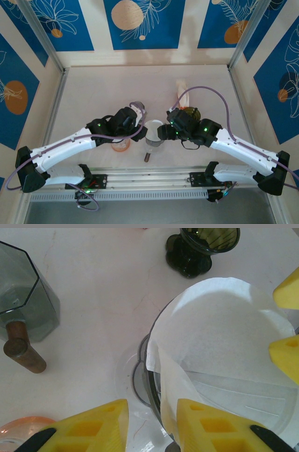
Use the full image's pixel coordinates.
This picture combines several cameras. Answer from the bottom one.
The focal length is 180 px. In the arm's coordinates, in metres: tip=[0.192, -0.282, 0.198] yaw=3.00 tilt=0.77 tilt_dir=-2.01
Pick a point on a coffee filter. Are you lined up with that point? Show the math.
Coffee filter: pixel (224, 331)
Where the gripper would land if it went straight down: (118, 399)
Error right in the picture ≈ 0.060 m
Error up in the picture ≈ 0.050 m
Picture right, in the arm's axes = (cos(yaw), sin(yaw)) = (cos(3.00), sin(3.00)) = (-0.990, 0.141)
Picture up, in the arm's axes = (-sin(yaw), cos(yaw)) = (-0.141, -0.990)
Move = error right × picture right + error up × picture up = 0.060 × (-0.990, 0.141) + 0.050 × (-0.141, -0.990) = (-0.066, -0.041) m
Target = tip + move = (0.192, -0.282) + (-0.066, -0.041) = (0.126, -0.323) m
Distance to move = √((-0.066)² + (-0.041)²) = 0.078 m
Lined up (within 0.02 m)? 0.078 ≥ 0.02, so no
